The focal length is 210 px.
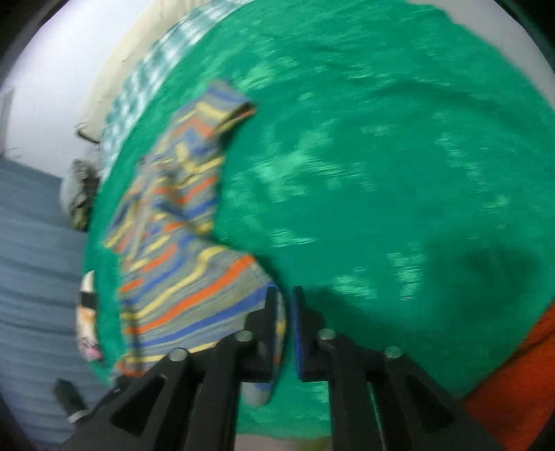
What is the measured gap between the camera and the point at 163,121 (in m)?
0.426

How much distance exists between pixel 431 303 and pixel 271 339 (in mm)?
98

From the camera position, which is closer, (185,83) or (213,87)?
(213,87)

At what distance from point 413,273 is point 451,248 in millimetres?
31

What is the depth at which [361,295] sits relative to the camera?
0.127 meters

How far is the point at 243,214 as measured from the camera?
196 mm

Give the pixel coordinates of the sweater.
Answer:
(194, 288)

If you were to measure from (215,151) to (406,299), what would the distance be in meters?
0.243

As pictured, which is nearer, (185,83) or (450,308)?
(450,308)

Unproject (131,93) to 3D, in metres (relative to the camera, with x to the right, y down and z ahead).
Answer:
(-0.986, -0.957, 0.907)

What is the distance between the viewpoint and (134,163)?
1.628ft

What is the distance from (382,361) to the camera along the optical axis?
0.209 feet

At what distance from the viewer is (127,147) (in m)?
0.684

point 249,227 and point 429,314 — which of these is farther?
point 249,227

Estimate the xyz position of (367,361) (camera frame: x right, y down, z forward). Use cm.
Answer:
(3.3, 4.7, 6.6)

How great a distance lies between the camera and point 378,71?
14.2cm

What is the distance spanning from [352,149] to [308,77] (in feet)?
0.389

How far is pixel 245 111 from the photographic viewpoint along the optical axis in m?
0.228
